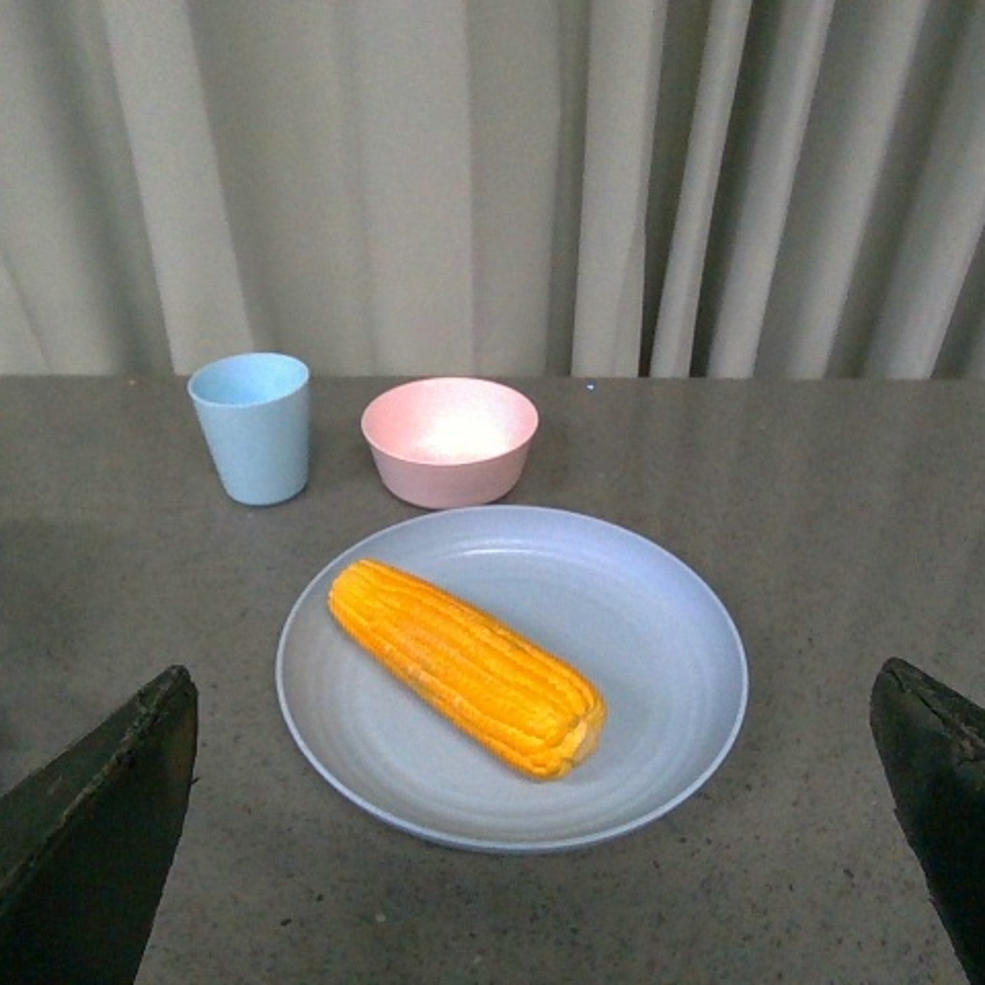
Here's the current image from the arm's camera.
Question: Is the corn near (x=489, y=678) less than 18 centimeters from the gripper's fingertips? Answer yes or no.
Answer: No.

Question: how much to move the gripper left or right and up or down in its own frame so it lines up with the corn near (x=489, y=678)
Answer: Right 0.2 centimeters, then down 17.9 centimeters.

